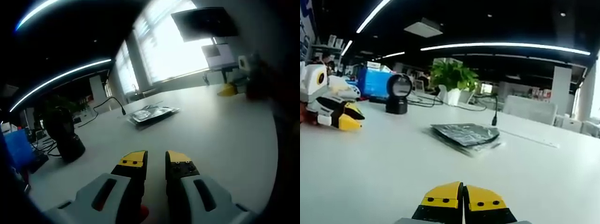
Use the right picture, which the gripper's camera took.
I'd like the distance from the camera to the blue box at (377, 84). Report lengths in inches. The camera sees the blue box at (377, 84) at a depth of 29.6 inches.
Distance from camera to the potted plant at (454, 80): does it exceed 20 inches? Yes
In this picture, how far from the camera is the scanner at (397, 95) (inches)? From the viewpoint of this photo, the scanner at (397, 95) is 18.8 inches away.
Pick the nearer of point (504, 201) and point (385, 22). Between point (504, 201) and point (385, 22), the one more in the foreground is point (504, 201).
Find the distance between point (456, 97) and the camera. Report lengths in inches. The range from the camera to point (456, 97) is 41.2 inches.
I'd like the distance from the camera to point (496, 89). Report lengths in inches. Seen from the camera, point (496, 89) lies at a depth of 194.7 inches.
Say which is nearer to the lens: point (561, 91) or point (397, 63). The nearer to the camera, of point (561, 91) and point (397, 63), is point (561, 91).
